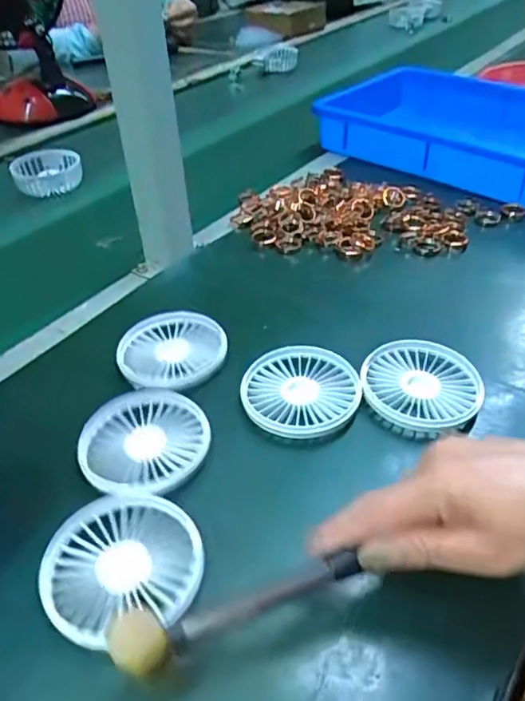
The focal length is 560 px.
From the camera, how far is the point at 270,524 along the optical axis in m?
0.351

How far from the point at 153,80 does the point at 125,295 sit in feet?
0.601

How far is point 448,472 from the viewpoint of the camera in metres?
0.267

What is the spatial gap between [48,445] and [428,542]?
30.5 centimetres

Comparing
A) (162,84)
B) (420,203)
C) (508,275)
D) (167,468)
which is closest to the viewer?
(167,468)

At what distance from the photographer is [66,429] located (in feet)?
1.506

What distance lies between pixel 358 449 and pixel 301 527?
7.4 centimetres

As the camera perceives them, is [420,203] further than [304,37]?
No

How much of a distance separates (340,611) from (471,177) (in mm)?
531

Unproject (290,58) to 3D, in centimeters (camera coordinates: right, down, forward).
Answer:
(5.0, -52.0, 99.3)

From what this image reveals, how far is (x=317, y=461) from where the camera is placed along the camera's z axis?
38.8 centimetres

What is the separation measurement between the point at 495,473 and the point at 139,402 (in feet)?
0.835

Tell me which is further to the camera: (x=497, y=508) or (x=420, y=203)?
(x=420, y=203)

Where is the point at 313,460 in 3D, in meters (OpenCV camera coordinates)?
(0.036, 0.076, 0.389)

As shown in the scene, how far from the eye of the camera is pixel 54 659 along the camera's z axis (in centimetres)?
30.1

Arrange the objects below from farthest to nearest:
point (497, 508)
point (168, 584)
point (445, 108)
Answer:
point (445, 108) > point (168, 584) > point (497, 508)

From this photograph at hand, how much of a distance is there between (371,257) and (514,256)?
0.148 meters

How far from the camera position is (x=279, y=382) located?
0.426 meters

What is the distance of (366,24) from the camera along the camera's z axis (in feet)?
4.479

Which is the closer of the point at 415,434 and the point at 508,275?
the point at 415,434

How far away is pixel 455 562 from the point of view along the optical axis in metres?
0.265

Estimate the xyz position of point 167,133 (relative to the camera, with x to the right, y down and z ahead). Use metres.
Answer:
(-0.081, -0.186, 0.480)

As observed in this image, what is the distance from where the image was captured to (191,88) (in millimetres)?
983
